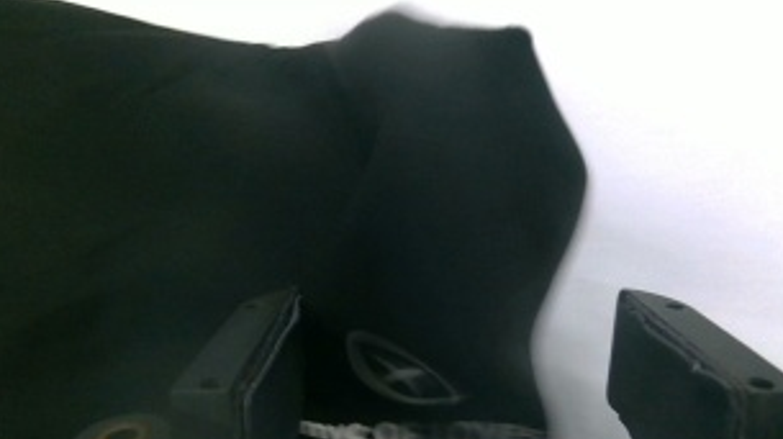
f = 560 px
Q: If you measured straight from the cloth at column 442, row 216 to the small white printed logo at column 404, row 370 with a ruler, what would you get? (Unit: inches) Leave out the unit.
A: 1.6
Q: How long is the small white printed logo from one end to the other? (Unit: inches) Leave out the unit.
A: 1.0
